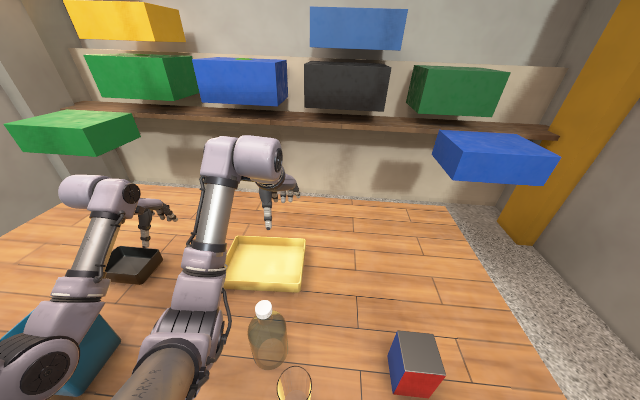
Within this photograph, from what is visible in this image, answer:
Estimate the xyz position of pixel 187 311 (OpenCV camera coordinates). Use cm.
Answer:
(-20.3, 17.1, 36.0)

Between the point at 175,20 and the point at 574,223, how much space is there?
3517 mm

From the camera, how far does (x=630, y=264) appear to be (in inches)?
57.62

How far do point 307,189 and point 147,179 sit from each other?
201.1 centimetres

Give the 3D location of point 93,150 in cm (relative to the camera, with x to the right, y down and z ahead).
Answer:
(-125.6, -27.5, 130.4)

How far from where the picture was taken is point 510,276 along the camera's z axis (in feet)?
6.157

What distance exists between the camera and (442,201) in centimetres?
274.8

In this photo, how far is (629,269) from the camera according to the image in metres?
1.467

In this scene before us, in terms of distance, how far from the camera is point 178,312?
35.4cm

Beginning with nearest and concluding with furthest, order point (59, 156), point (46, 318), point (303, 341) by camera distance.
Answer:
point (46, 318)
point (303, 341)
point (59, 156)

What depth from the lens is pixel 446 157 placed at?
1.300 m

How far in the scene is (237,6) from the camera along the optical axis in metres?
2.039

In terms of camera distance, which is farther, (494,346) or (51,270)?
(51,270)

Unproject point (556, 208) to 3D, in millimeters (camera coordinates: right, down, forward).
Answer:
(1960, 70, 1949)

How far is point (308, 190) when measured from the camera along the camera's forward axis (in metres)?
2.822

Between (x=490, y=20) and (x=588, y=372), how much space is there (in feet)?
8.325

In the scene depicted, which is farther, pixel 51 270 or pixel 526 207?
pixel 526 207

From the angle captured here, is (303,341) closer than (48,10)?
Yes

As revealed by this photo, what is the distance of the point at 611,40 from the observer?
1.533 m

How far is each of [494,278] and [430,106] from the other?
1.432 meters

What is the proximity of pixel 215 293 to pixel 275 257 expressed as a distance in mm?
473

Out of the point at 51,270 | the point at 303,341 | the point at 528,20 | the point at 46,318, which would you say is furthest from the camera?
the point at 528,20

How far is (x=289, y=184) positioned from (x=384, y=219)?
649mm
